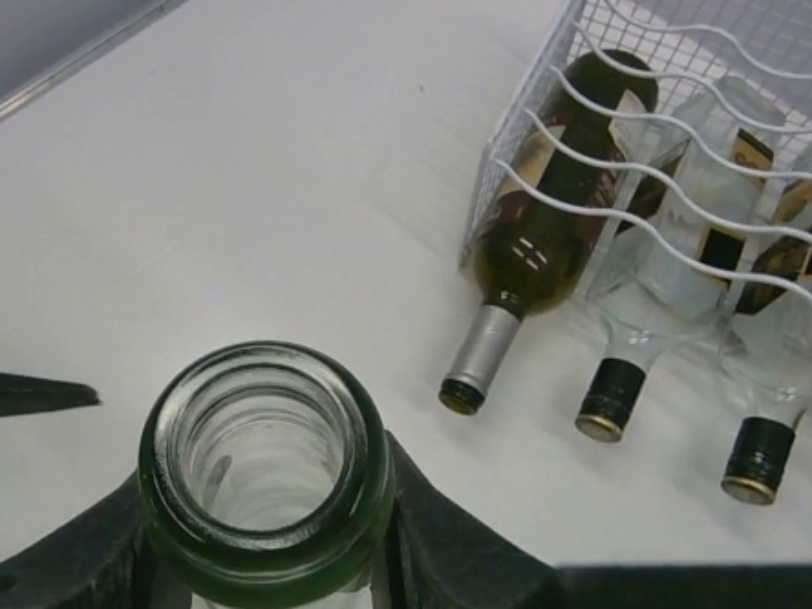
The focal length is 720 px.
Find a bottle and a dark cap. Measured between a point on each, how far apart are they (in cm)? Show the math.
Bottle: at (533, 247), depth ≈ 46.2 cm
Dark cap: at (617, 381), depth ≈ 44.0 cm
Difference across the image ≈ 9.6 cm
Depth difference = 46.2 - 44.0 = 2.2 cm
Distance = √(difference across the image² + depth difference²) = √(9.6² + 2.2²) = 9.8 cm
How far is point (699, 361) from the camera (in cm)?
50.3
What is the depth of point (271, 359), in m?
0.107
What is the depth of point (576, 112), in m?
0.488
